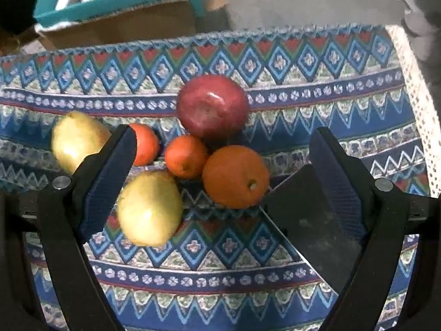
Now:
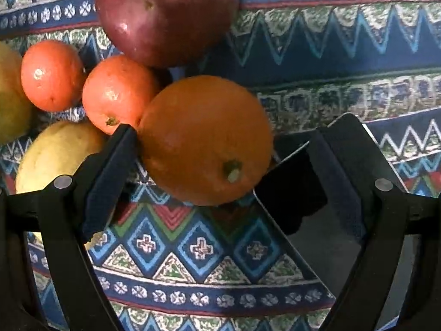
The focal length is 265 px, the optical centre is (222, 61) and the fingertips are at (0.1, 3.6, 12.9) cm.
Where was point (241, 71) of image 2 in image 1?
[249, 145]
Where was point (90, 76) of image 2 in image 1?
[169, 146]
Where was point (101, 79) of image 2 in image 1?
[177, 148]
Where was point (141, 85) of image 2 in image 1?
[202, 150]
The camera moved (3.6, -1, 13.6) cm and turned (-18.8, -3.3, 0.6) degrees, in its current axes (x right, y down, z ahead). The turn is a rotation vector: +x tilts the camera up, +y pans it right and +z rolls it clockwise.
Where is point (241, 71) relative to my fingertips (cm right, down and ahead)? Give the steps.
In image 1: (249, 145)
Lens distortion: too large to triangulate
Estimated depth ≈ 15.9 cm
Right of the camera = (x - centre x) × depth / focal length = (241 - 222) × 15.9 / 265 = 1.1 cm
Down from the camera = (y - centre y) × depth / focal length = (71 - 61) × 15.9 / 265 = 0.6 cm
Offset = (right, down, depth) - fingertips = (1.1, 0.6, 15.9) - (0.1, 3.6, 12.9) = (1.0, -3.0, 3.0) cm
Would the fingertips close on that exact spot? no
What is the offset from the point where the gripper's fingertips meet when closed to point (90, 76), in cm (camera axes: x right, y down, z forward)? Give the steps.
In image 1: (169, 146)
Lens distortion: too large to triangulate
Estimated depth ≈ 13.0 cm
Right of the camera ≈ -7.1 cm
Down from the camera ≈ 0.8 cm
Offset = (right, down, depth) - fingertips = (-7.1, 0.8, 13.0) - (0.1, 3.6, 12.9) = (-7.2, -2.8, 0.1) cm
Would the fingertips close on that exact spot? no
